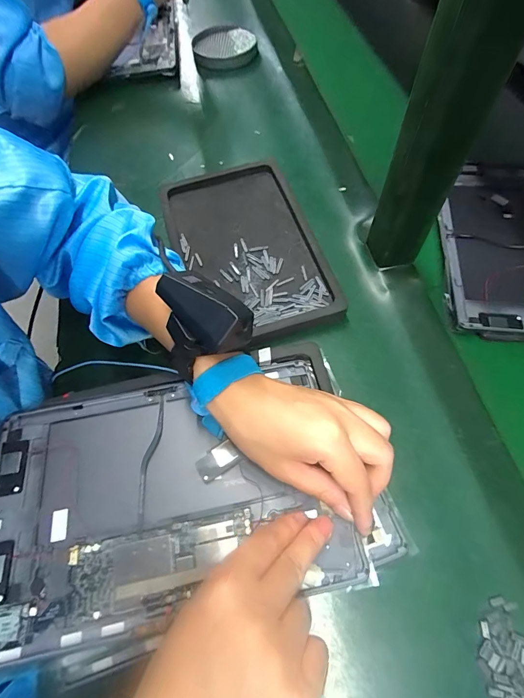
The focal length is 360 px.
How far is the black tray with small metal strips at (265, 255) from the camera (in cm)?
40.7
